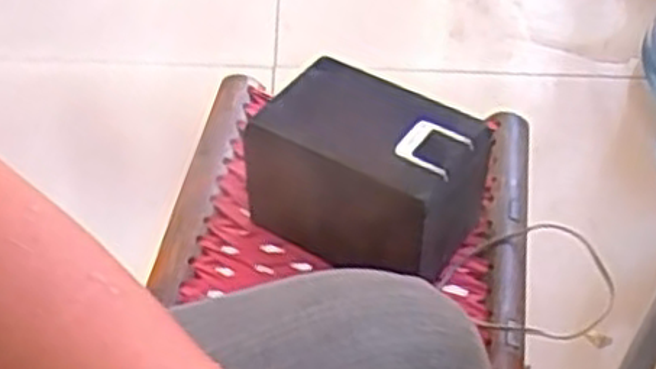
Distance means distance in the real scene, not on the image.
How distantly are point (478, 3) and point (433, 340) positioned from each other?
37.51 inches

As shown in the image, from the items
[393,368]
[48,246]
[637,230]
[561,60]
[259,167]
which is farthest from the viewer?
[561,60]

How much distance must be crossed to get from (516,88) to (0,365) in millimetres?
997

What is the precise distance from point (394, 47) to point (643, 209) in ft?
1.543

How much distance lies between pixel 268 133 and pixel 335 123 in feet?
0.146

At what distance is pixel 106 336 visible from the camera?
0.957 ft

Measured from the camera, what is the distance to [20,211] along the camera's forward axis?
11.98 inches

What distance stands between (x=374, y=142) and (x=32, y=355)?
0.345 meters

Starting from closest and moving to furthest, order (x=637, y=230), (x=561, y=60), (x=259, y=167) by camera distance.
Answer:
(x=259, y=167) → (x=637, y=230) → (x=561, y=60)

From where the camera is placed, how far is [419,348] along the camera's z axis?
1.322 feet

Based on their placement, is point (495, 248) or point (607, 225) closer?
point (495, 248)

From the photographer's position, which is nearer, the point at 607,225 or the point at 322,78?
the point at 322,78

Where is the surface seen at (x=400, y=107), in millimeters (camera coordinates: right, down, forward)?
(48, -51, 620)

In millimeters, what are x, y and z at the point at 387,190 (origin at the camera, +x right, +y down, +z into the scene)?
(37, 4, 580)

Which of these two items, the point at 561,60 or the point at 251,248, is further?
the point at 561,60

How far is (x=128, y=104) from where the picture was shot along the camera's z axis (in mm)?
1245

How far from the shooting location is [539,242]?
3.156 ft

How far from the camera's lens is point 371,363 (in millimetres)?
394

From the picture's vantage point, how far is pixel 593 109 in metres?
1.173

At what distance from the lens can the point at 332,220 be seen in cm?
62.9

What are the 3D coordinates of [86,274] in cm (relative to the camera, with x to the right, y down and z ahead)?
(-7.7, 2.9, 30.5)

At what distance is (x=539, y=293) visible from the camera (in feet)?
3.145

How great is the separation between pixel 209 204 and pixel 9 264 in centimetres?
39.3
